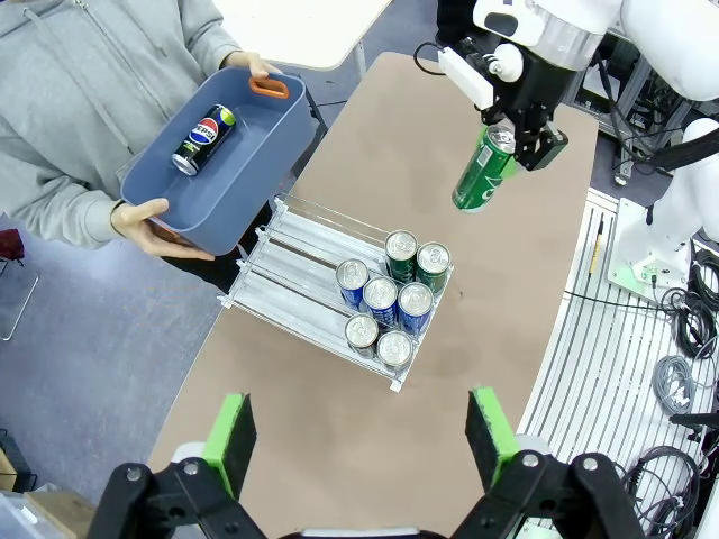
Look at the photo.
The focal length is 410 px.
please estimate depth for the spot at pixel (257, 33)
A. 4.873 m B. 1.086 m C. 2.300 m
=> B
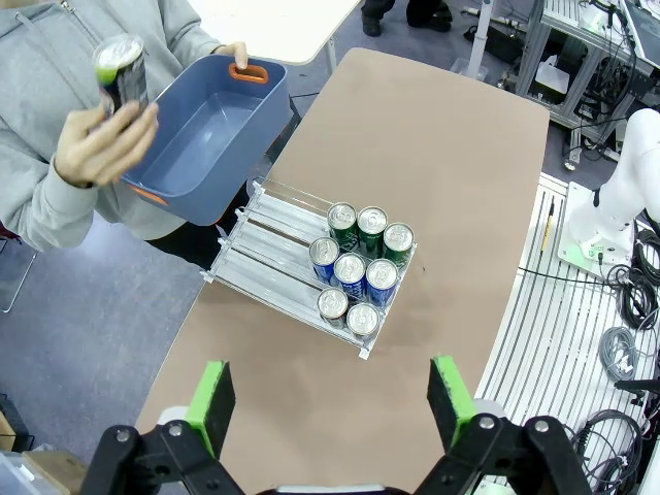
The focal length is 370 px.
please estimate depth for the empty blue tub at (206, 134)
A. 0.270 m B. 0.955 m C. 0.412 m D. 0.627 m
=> D
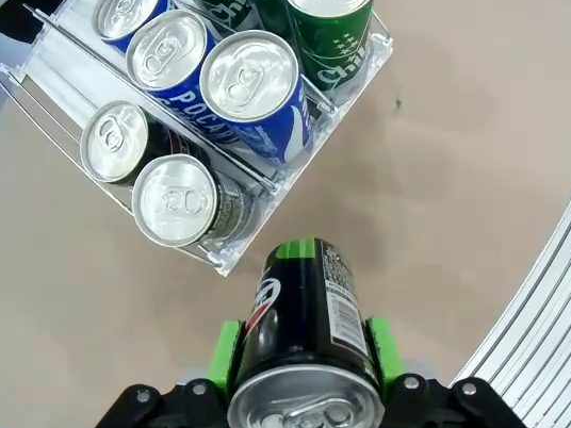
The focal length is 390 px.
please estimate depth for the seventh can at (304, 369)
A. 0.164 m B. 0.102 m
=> B
